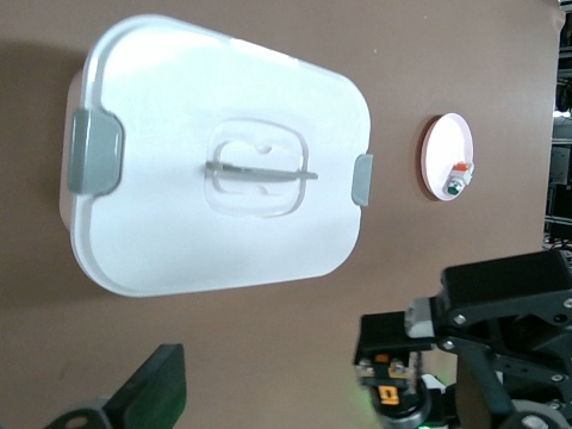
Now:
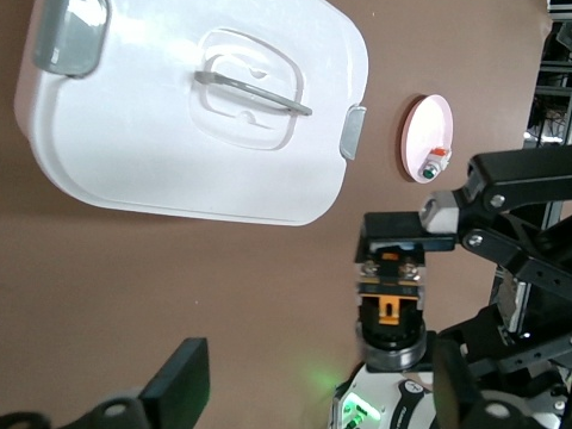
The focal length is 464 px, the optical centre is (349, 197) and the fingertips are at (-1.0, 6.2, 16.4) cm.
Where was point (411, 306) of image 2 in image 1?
[405, 391]
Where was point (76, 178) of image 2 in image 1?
[114, 277]
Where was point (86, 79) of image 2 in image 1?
[112, 193]
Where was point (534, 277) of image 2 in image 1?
[504, 368]
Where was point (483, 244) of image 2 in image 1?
[456, 347]
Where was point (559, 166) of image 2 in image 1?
[508, 287]
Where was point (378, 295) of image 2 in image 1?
[377, 385]
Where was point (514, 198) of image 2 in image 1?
[473, 317]
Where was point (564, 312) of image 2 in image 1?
[542, 385]
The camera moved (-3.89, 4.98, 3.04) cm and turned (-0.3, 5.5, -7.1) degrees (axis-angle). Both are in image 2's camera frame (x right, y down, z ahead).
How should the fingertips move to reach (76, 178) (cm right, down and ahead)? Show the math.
Match in image 1: (114, 277)
Lens distortion: small
Without the rotation = (114, 277) rotated by (0.3, -5.5, 7.1) degrees = (47, 245)
Disparity in y = 245 - 178 = 67 px
Pixels from centre = 245 - 197 = 48 px
Depth = (focal length * move down - pixels from centre * move ahead) / disparity = (464 * 4.98 - 48 * 3.04) / 67 = (2310.72 - 145.92) / 67 = 2164.8 / 67 = 32.3 cm
Right of the camera: about -19.2 cm
Down from the camera: about -1.3 cm
Offset = (right, down, depth) - fingertips = (-19.2, -1.3, 32.3) - (-1.0, 6.2, 16.4) = (-18.2, -7.5, 15.9) cm
Would closing now pinch that exact spot? no
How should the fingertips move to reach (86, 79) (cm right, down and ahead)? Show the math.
Match in image 1: (112, 193)
Lens distortion: small
Without the rotation = (112, 193) rotated by (0.3, -5.5, 7.1) degrees = (55, 156)
Disparity in y = 156 - 79 = 77 px
Pixels from centre = 156 - 197 = -41 px
Depth = (focal length * move down - pixels from centre * move ahead) / disparity = (464 * 4.98 - (-41) * 3.04) / 77 = (2310.72 - (-124.64)) / 77 = 2435.36 / 77 = 31.6 cm
Right of the camera: about -18.1 cm
Down from the camera: about -8.2 cm
Offset = (right, down, depth) - fingertips = (-18.1, -8.2, 31.6) - (-1.0, 6.2, 16.4) = (-17.1, -14.4, 15.2) cm
Would closing now pinch that exact spot? no
